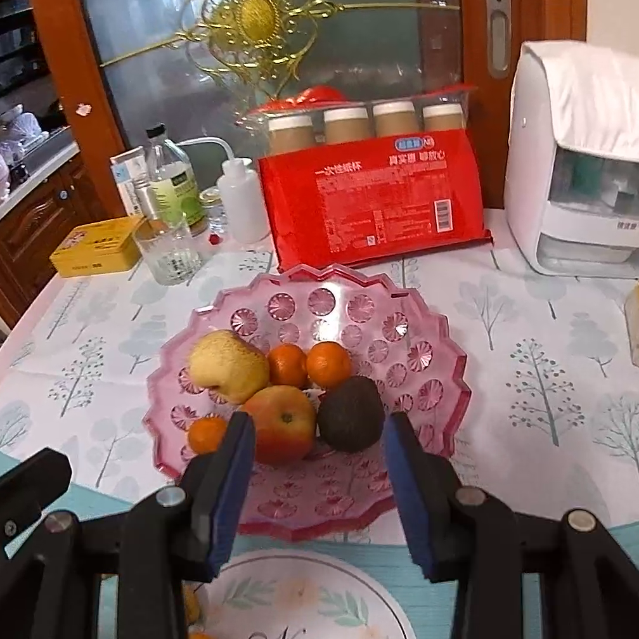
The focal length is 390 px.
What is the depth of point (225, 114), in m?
0.589
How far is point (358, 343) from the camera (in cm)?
39.8
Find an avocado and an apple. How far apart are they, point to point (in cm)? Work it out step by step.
Avocado: pixel (350, 415), depth ~ 30.3 cm
Apple: pixel (283, 415), depth ~ 30.7 cm
Offset in the image plane ~ 5.4 cm
Depth offset = 30.7 - 30.3 = 0.4 cm
Straight-line distance = sqrt(offset in the image plane**2 + depth offset**2) = sqrt(5.4**2 + 0.4**2) = 5.4 cm
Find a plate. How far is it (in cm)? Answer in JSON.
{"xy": [276, 610], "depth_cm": 24.4}
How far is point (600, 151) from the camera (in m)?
0.289
